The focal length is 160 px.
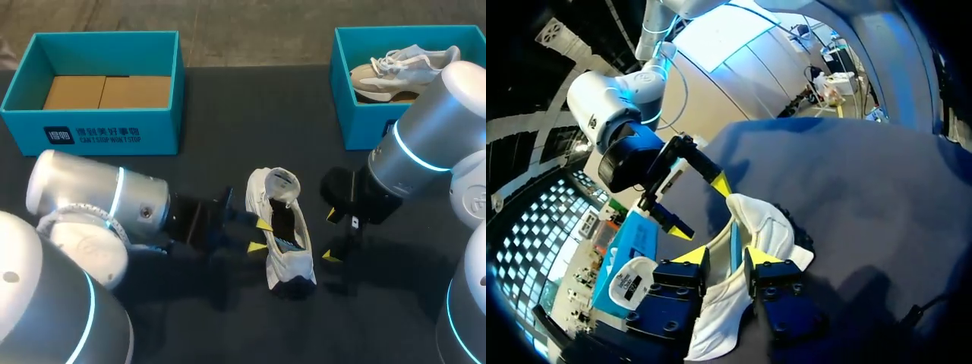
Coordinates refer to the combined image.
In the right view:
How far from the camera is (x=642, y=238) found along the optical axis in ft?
1.668

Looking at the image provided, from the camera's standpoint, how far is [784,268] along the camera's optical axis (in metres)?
0.076

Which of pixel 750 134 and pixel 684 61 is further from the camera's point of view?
pixel 684 61

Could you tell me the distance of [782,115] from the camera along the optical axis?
7.246 ft

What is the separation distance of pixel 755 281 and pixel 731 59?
7.838 feet

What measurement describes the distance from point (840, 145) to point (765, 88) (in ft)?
7.335

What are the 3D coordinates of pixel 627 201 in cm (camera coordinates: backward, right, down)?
(-226.9, -166.6, 26.0)

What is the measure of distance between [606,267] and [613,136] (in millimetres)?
649

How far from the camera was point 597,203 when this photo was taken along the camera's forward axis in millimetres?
4132

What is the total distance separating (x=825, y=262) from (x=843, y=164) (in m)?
0.161

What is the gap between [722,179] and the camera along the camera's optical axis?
0.204 metres

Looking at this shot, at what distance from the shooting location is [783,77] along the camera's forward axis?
196.2 centimetres

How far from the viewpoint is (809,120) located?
1.178ft

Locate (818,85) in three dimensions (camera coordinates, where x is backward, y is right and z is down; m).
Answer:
(-1.592, 1.228, -1.354)

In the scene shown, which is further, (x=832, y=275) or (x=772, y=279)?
(x=832, y=275)

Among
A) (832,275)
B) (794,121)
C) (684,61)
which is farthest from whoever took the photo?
(684,61)

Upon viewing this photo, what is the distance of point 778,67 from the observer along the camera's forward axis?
1.861m
